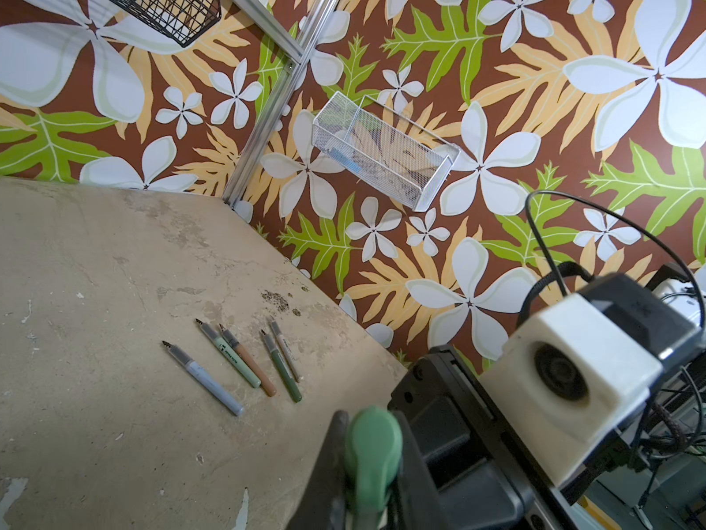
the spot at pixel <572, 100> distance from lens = 540 mm.
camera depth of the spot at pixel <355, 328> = 662 mm.
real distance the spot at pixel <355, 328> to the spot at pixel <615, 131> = 616 mm.
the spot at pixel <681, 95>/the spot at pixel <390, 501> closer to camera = The spot at pixel <390, 501>.
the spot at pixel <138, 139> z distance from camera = 572 mm.
